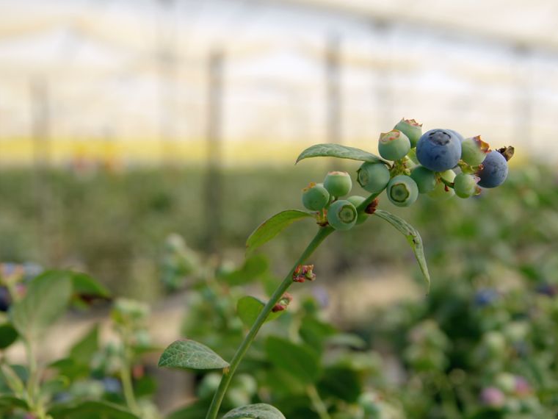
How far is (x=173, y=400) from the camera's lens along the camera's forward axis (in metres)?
2.93

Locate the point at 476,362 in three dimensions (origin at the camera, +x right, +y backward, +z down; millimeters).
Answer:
(345, -1235, 268)

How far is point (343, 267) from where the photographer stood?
6.31 m

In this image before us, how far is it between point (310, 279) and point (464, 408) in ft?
3.39

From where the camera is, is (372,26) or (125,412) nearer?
(125,412)

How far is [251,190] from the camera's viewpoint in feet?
28.8

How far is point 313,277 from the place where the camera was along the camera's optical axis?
1.21 ft

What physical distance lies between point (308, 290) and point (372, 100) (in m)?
13.8

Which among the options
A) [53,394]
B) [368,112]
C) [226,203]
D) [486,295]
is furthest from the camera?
[368,112]

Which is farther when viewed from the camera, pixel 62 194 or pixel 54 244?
pixel 62 194

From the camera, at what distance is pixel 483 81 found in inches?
470

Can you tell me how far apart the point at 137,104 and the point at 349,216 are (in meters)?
13.7

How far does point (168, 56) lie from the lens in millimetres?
7745

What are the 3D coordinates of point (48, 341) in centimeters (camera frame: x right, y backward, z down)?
(-126, -381, 72)

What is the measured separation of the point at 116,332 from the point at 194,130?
533 inches

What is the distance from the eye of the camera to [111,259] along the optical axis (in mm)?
6543

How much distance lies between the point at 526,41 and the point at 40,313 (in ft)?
30.5

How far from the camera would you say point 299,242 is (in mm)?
7048

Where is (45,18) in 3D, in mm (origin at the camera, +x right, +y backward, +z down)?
(-2681, -7993, -2184)

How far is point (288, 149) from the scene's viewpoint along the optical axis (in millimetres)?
14795

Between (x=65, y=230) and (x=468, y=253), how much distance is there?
6.22 m

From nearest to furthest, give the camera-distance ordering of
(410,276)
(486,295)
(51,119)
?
(486,295), (410,276), (51,119)

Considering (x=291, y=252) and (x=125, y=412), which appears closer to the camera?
(x=125, y=412)
